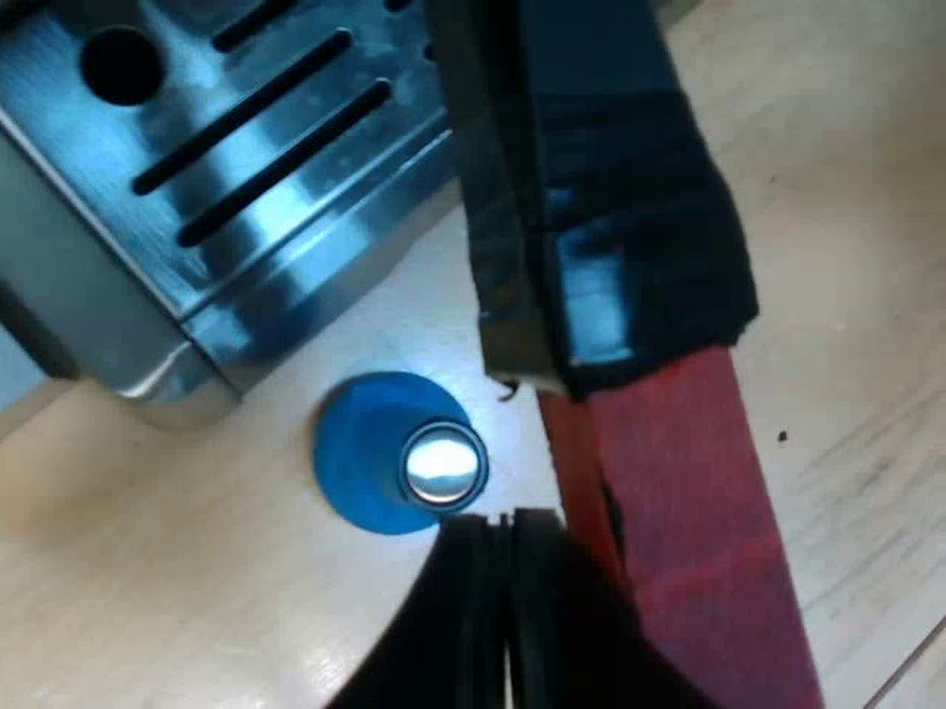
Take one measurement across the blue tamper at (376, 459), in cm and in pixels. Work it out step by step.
True size: about 5.2 cm
Edge pixels: (320, 492), (462, 410)
Size in the image = sqrt((462 - 320)^2 + (492 - 410)^2) = 164 px
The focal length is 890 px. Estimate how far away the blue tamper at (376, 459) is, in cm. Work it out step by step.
Depth = focal length * true size / size in the image = 890 * 5.2 / 164 = 28.2 cm
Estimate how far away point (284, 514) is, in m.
0.27
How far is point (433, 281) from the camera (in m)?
0.29
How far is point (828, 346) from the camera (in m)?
0.34
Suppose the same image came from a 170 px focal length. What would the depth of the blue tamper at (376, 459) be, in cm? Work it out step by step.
Depth = focal length * true size / size in the image = 170 * 5.2 / 164 = 5.4 cm
